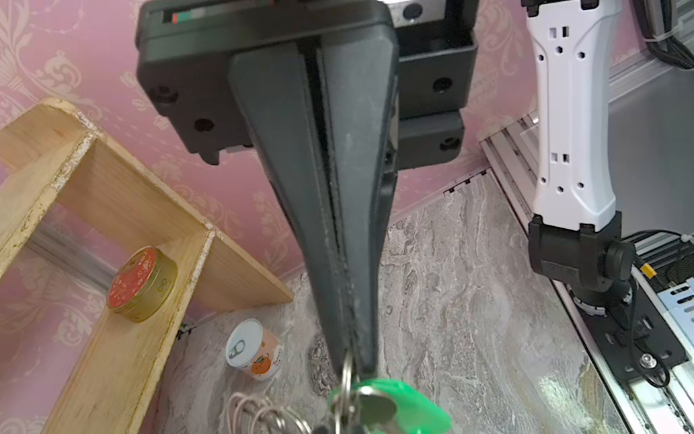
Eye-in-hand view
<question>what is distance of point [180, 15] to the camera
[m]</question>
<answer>approx. 0.126 metres</answer>
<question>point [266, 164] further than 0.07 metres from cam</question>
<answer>yes</answer>
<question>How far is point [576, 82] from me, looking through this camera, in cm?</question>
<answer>approx. 38.7 centimetres</answer>
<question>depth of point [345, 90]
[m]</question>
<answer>approx. 0.115 metres</answer>
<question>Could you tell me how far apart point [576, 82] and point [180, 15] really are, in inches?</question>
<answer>approx. 14.3 inches</answer>
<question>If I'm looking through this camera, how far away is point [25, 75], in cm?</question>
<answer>approx. 62.4 centimetres</answer>
